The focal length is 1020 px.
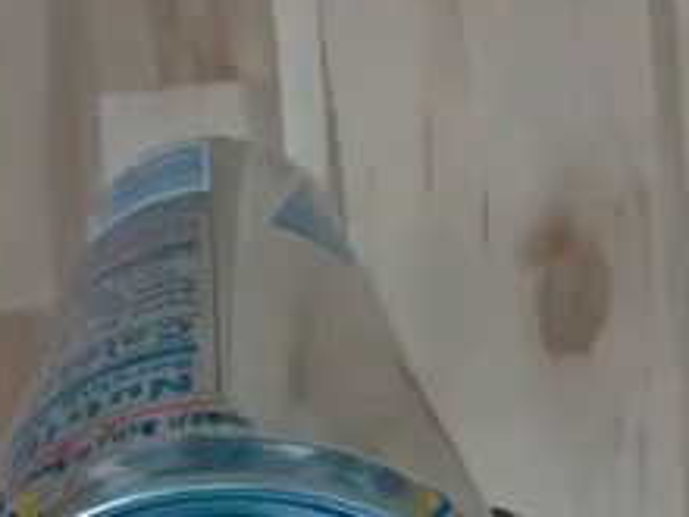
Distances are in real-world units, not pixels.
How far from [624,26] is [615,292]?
62mm

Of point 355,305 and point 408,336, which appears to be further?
point 408,336

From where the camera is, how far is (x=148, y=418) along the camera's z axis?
77 mm

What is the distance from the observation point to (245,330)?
91 mm

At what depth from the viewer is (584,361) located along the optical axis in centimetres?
25.7

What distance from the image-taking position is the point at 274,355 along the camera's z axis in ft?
0.286

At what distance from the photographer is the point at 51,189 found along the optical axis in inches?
9.38

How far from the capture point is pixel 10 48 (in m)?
0.239

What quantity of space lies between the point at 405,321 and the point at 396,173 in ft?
0.114

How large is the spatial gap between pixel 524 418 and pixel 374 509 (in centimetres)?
18.8

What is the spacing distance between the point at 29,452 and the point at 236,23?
7.17 inches

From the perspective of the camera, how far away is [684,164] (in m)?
0.265

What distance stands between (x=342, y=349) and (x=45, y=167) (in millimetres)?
164

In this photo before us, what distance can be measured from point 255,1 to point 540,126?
0.073 metres

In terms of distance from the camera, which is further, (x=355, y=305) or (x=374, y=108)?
(x=374, y=108)

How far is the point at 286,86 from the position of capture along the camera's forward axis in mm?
250

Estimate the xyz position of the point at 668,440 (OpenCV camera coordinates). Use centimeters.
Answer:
(7.5, 4.4, 25.9)

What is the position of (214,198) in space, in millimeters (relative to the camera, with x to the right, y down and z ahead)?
(-17, -7, 129)

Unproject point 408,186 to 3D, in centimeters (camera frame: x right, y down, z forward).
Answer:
(1.4, -1.6, 25.3)

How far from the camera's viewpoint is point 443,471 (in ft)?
0.263
